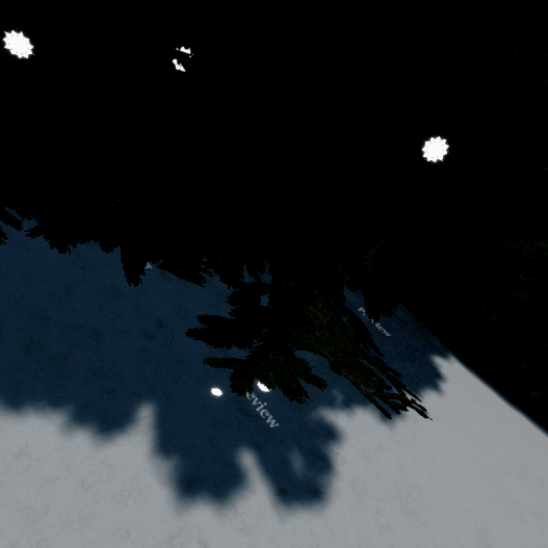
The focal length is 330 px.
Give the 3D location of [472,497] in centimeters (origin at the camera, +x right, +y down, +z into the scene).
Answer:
(212, 240, 341)

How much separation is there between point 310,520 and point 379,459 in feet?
3.36

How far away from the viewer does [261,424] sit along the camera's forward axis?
10.7 ft

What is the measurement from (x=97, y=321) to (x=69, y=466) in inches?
56.4

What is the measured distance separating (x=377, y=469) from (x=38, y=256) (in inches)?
174

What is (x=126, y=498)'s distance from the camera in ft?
8.09

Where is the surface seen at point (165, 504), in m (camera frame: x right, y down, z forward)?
(-0.82, 1.77, 2.50)

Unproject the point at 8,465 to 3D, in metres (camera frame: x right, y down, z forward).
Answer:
(-1.89, 1.38, 2.40)

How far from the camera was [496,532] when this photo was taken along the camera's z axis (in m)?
3.18

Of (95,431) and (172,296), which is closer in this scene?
(95,431)

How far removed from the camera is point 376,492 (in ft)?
10.2

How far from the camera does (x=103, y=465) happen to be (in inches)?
102

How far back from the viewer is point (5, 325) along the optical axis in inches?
126

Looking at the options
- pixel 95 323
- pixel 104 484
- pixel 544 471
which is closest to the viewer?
pixel 104 484

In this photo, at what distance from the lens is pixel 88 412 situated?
112 inches

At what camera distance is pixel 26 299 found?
3469 millimetres

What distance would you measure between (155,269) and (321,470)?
309cm

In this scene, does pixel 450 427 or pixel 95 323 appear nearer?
pixel 95 323

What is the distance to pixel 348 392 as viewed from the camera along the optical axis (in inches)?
155

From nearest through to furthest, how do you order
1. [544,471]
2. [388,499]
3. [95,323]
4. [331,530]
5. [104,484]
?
[104,484]
[331,530]
[388,499]
[95,323]
[544,471]

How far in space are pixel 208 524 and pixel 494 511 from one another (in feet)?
9.93

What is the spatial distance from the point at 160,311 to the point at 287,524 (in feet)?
8.22

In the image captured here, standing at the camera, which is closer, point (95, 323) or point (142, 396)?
point (142, 396)
